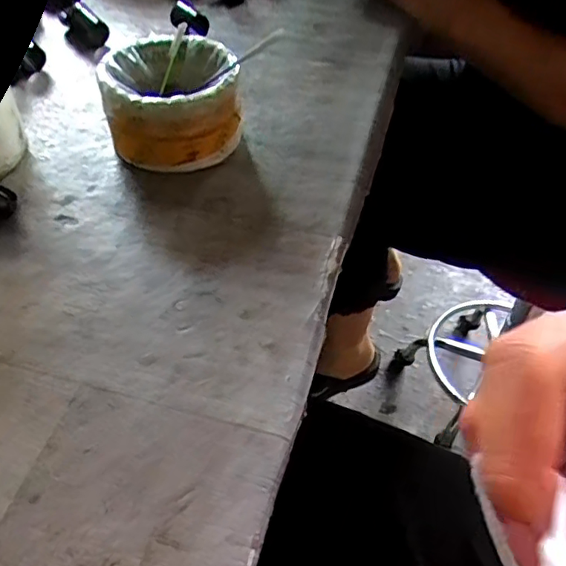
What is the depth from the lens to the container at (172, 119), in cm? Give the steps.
Edges: (102, 103), (241, 104)
Actual span across the view ≈ 9.0 cm
Apparent span = √((241 - 102)² + (104 - 103)²) = 139 px
Focal length ≈ 540 px
Distance from the camera = focal length · actual span / apparent span = 540 · 9.0 / 139 = 35.0 cm
